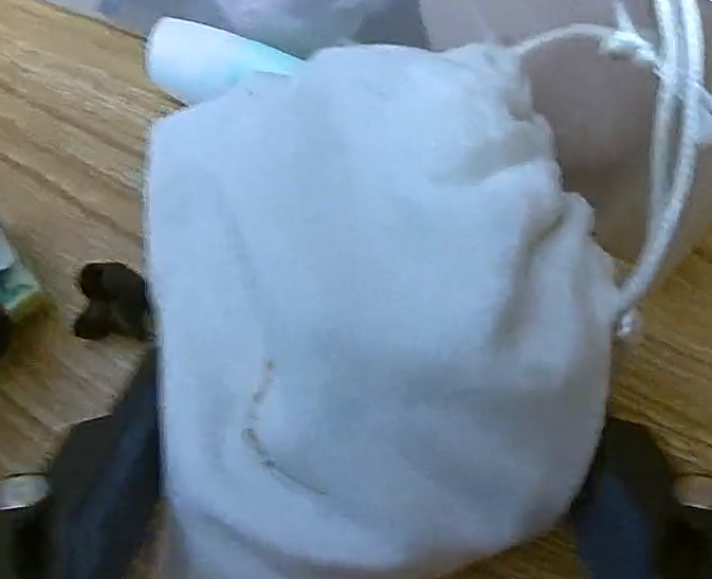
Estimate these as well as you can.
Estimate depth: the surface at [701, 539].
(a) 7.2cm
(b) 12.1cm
a
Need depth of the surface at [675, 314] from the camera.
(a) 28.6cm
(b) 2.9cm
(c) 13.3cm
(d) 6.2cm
c
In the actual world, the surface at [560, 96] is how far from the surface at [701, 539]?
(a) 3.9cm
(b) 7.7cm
b
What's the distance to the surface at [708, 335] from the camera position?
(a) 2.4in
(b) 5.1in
b
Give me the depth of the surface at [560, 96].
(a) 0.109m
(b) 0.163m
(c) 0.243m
a
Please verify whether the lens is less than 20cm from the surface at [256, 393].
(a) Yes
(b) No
a
